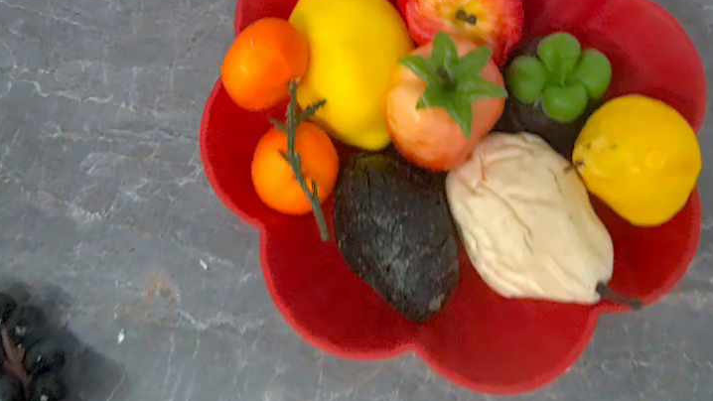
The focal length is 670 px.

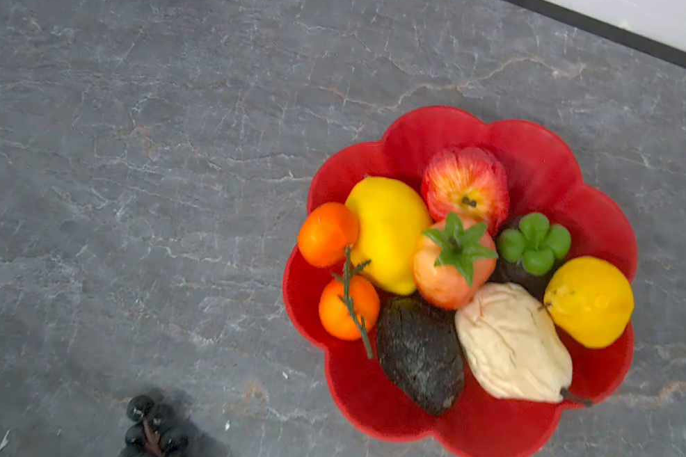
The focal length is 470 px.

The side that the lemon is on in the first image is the right.
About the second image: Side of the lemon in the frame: right.
